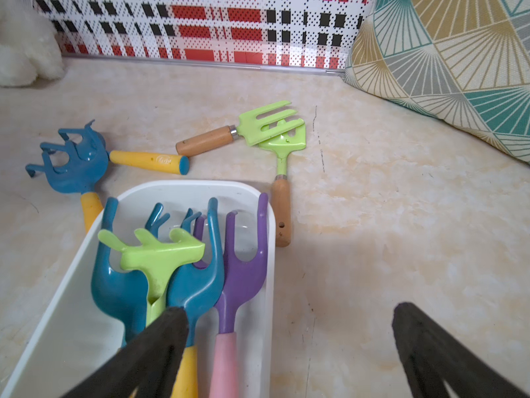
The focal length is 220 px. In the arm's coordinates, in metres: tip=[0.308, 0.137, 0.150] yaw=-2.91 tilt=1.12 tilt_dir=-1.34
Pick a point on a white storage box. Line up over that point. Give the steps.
White storage box: at (77, 337)
Spot straight below the gripper: (287, 353)
Error right in the image ~ -0.168 m
Error up in the image ~ 0.005 m
Image right, in the arm's axes = (cos(yaw), sin(yaw)) = (cos(-2.91), sin(-2.91)) = (-0.973, -0.230)
Image up, in the arm's axes = (-sin(yaw), cos(yaw)) = (0.230, -0.973)
Move = error right * image right + error up * image up = -0.168 * (-0.973, -0.230) + 0.005 * (0.230, -0.973) = (0.165, 0.034) m
Target = tip + move = (0.308, 0.137) + (0.165, 0.034) = (0.473, 0.171) m
Length of the move = sqrt(0.165**2 + 0.034**2) = 0.168 m
Lined up before the move (within 0.02 m)? 0.168 >= 0.02, so no
